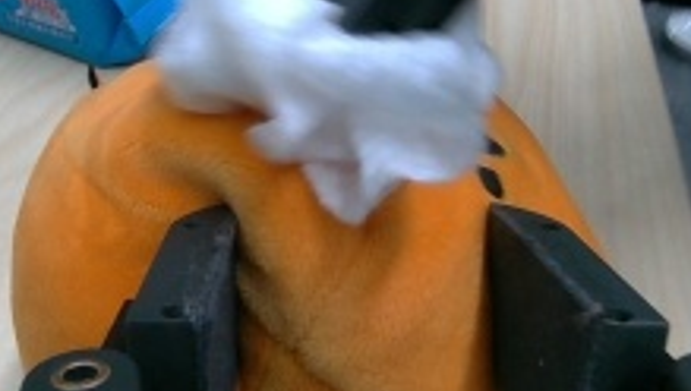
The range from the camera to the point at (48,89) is 275 millimetres.
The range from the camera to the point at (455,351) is 87 millimetres.
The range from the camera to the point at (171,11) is 289 millimetres.
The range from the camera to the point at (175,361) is 66 millimetres.
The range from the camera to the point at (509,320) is 87 millimetres.
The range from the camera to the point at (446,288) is 87 millimetres.
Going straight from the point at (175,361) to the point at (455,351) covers 37 millimetres.
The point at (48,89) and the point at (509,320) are 244 millimetres apart.
